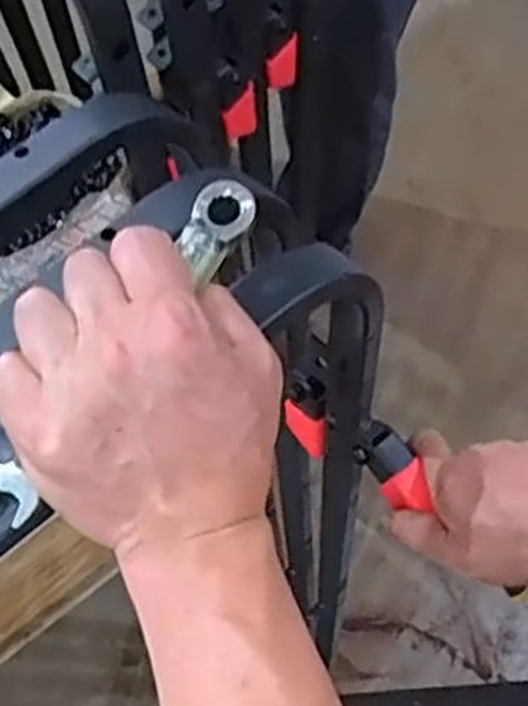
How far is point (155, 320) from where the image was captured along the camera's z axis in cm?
32.7

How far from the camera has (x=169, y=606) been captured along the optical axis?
1.041ft

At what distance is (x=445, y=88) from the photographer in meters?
1.907

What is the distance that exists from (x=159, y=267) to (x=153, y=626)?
0.468 feet

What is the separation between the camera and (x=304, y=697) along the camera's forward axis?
29.1 cm

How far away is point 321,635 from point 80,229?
0.524 meters

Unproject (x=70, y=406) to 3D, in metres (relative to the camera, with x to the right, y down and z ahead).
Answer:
(-0.074, 0.022, 0.318)

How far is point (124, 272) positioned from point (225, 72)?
16.28 inches

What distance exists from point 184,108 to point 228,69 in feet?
0.156

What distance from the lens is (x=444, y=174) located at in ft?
5.956

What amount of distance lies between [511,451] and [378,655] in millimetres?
927

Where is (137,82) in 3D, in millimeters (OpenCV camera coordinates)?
(-90, -181, 630)

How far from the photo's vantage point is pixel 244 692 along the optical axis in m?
0.285

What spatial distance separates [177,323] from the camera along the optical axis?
12.88 inches

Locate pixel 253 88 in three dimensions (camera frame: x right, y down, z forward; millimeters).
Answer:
(-12, -210, 758)

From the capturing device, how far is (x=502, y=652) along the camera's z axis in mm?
1358

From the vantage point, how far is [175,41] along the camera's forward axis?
0.663 metres
